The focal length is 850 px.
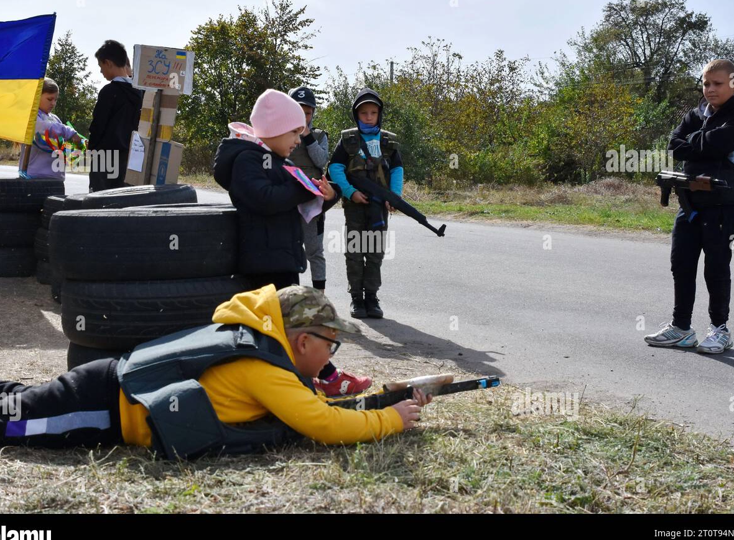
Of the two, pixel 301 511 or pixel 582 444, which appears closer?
pixel 301 511

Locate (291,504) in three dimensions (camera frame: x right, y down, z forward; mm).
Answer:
(-286, 887, 3229)

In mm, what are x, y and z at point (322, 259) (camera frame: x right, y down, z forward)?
(-407, -100, 7799)

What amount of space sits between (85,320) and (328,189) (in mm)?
1683

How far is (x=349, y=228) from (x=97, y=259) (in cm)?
320

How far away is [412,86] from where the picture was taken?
33747 millimetres

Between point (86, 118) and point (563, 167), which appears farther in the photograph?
point (86, 118)

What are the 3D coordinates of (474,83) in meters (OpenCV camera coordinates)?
(4.34, -7.53, 34.55)

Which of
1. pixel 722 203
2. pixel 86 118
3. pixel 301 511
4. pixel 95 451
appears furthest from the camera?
pixel 86 118

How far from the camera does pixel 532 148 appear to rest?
1052 inches

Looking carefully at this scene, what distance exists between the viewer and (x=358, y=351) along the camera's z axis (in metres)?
6.39

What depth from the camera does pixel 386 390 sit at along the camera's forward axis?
4.19m

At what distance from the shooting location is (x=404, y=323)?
7533 millimetres

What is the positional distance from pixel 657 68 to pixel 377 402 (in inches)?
2266

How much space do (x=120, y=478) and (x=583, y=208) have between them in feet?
50.5

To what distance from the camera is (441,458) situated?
3723 mm

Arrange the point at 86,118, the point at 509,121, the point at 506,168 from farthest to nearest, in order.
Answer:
the point at 86,118 > the point at 509,121 > the point at 506,168

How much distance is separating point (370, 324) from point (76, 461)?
3.89 metres

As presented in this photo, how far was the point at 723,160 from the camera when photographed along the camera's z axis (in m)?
6.36

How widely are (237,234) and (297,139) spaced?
0.72 m

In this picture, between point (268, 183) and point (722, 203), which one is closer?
point (268, 183)

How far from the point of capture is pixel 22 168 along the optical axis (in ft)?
32.0

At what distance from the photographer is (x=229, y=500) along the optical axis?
10.8 feet
